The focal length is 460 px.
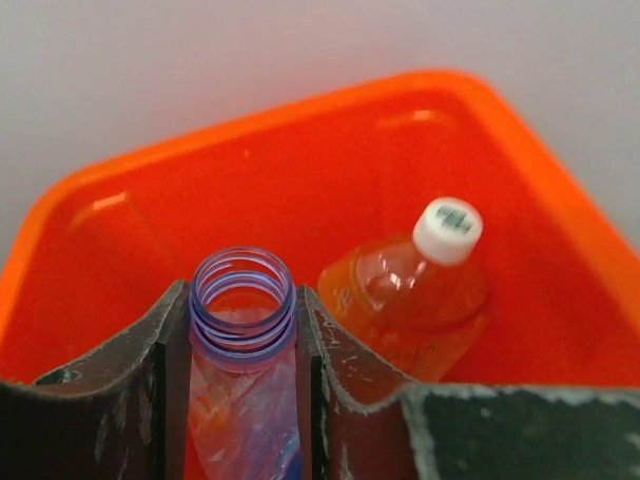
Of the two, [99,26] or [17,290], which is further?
[99,26]

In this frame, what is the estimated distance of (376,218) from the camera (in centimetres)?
34.0

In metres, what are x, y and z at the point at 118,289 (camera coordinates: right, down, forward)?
(-0.142, 0.035, 0.307)

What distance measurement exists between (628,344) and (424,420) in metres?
0.172

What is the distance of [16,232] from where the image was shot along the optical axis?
452mm

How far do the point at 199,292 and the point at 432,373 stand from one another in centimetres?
17.6

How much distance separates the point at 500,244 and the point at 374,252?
0.066 meters

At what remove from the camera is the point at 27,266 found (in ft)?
0.801

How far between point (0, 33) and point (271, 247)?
0.814 feet

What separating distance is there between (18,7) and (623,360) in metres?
0.388

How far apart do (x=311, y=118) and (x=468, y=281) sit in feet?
0.438

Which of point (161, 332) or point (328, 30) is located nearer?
point (161, 332)

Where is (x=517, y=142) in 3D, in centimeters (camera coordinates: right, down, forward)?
(9.5, -4.7, 23.3)

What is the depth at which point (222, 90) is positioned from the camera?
1.112 feet

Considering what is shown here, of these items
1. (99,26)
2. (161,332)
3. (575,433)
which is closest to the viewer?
(575,433)

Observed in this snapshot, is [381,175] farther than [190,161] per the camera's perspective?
Yes

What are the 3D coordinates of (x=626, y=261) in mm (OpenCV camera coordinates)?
(113, 8, 181)

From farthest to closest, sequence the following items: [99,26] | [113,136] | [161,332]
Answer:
[113,136] → [99,26] → [161,332]

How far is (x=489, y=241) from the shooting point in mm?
264

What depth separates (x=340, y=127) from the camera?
29.2 cm

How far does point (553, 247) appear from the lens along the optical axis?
0.206 metres

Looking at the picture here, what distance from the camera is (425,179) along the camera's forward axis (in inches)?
12.46

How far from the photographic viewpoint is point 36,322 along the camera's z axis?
0.778 ft
